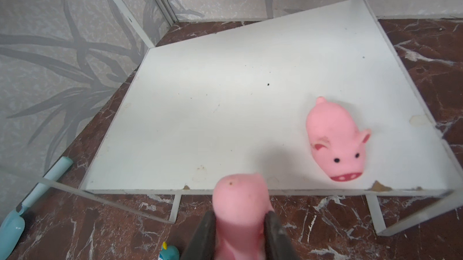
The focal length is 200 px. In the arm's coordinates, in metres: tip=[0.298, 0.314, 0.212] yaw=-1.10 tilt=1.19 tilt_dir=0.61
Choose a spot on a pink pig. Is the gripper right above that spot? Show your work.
Pink pig: at (336, 139)
Going straight down, the gripper lands at: (235, 219)
Error right in the picture: about 0.057 m
Error up in the picture: about 0.037 m
Picture right, in the arm's axes = (cos(yaw), sin(yaw)) = (cos(-1.10), sin(-1.10)) = (0.454, -0.891)
Picture up, in the arm's axes = (-sin(yaw), cos(yaw)) = (0.891, 0.454)
Move = error right * picture right + error up * picture up = 0.057 * (0.454, -0.891) + 0.037 * (0.891, 0.454) = (0.059, -0.034) m
Goal = tip + move = (0.298, 0.314) + (0.059, -0.034) = (0.357, 0.280) m
Distance to move = sqrt(0.059^2 + (-0.034)^2) = 0.068 m
Lined up (within 0.02 m)? 0.068 >= 0.02, so no
